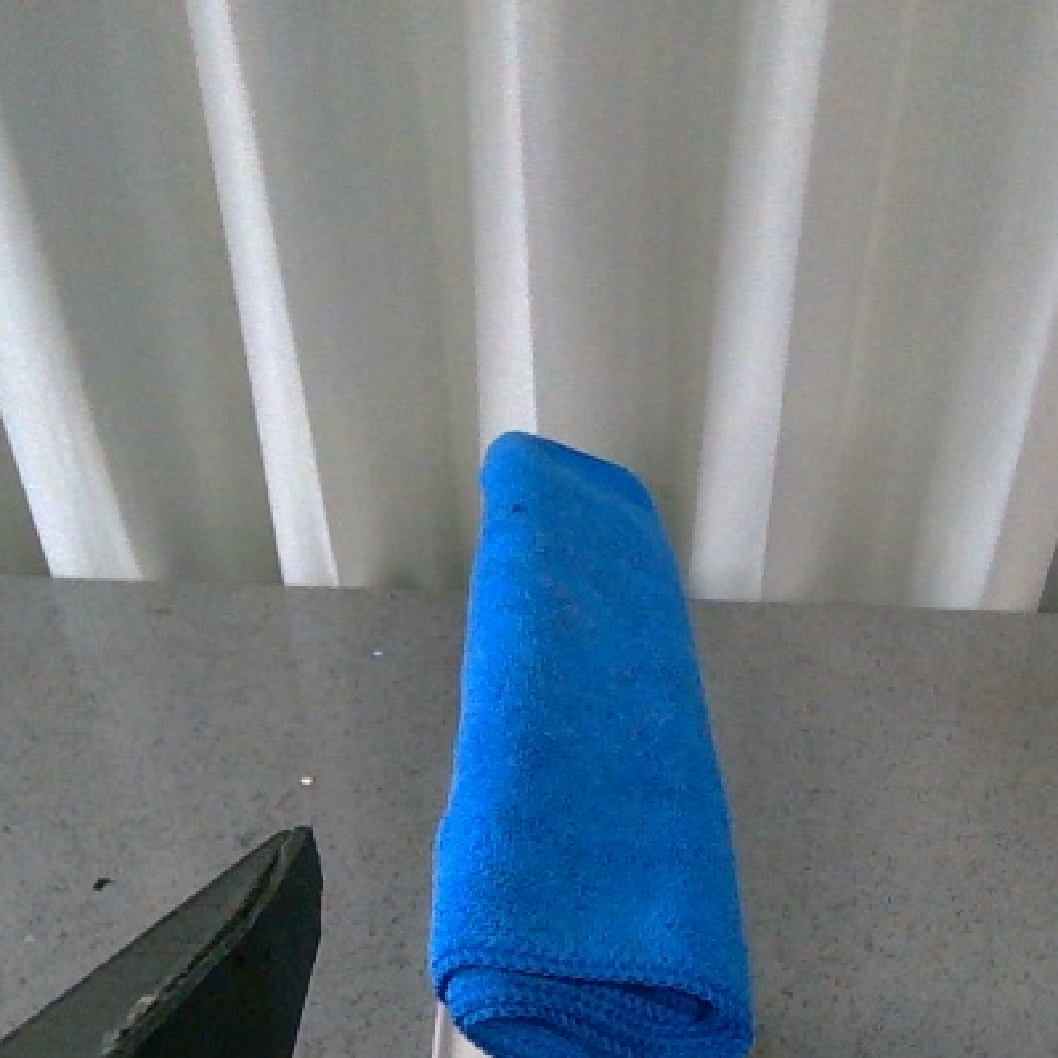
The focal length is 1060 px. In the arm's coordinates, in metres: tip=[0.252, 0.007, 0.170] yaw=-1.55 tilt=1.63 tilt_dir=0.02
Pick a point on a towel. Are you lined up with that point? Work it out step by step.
Towel: at (584, 767)
Going straight down, the gripper lands: below the picture
Error right in the picture ~ -0.025 m
Error up in the picture ~ 0.215 m
Picture right, in the arm's axes = (cos(yaw), sin(yaw)) = (cos(-1.55), sin(-1.55)) = (0.021, -1.000)
Picture up, in the arm's axes = (-sin(yaw), cos(yaw)) = (1.000, 0.021)
Move = error right * picture right + error up * picture up = -0.025 * (0.021, -1.000) + 0.215 * (1.000, 0.021) = (0.214, 0.030) m
New position = tip + move = (0.252, 0.007) + (0.214, 0.030) = (0.466, 0.037) m
Distance to move = sqrt(0.214**2 + 0.030**2) = 0.216 m
Lined up (within 0.02 m)? 0.216 >= 0.02, so no
